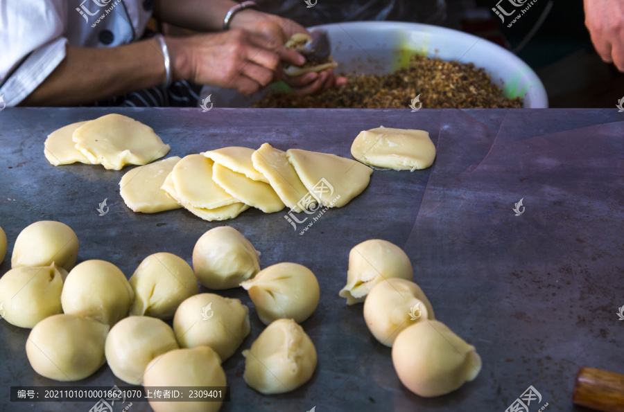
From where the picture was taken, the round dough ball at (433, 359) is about 0.487 m away.
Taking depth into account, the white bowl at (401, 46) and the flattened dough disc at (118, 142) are 0.449 m apart.
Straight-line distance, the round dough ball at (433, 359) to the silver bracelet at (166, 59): 0.516 m.
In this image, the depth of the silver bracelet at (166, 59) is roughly 0.827 m.
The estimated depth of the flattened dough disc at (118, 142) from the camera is 0.681 m.
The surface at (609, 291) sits 0.553 m from the camera.
